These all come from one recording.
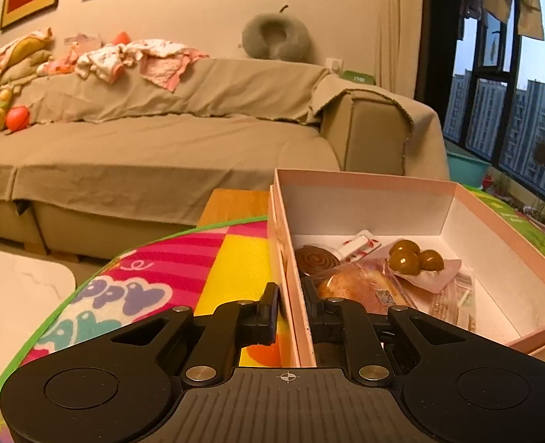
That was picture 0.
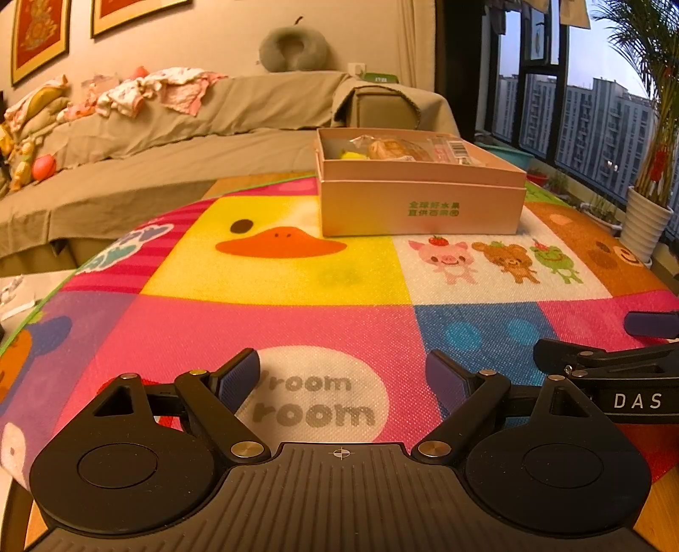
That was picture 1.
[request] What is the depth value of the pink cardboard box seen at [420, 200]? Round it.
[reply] 25 cm
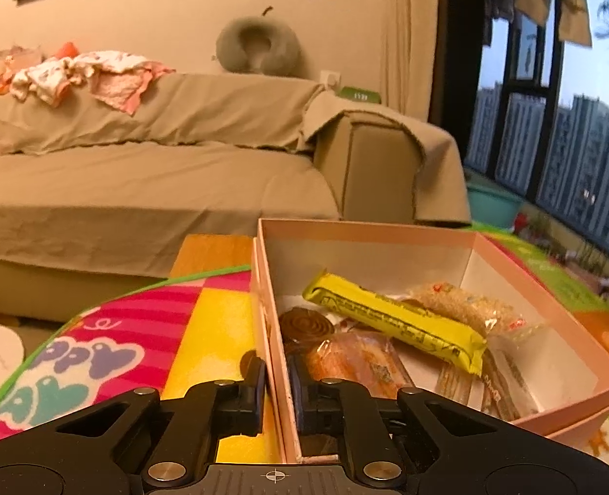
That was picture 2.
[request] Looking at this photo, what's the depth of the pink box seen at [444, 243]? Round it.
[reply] 30 cm
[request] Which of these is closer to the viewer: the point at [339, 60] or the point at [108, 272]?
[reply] The point at [108, 272]
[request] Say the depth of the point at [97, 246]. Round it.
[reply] 74 cm
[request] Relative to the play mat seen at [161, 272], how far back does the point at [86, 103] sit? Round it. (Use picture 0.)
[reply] 95 cm
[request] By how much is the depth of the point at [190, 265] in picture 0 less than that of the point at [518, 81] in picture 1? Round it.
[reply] 221 cm
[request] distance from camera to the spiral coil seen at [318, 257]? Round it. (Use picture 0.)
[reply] 22 cm
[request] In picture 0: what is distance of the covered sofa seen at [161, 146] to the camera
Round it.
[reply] 79 cm
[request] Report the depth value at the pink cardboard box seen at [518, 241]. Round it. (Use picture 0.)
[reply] 16 cm
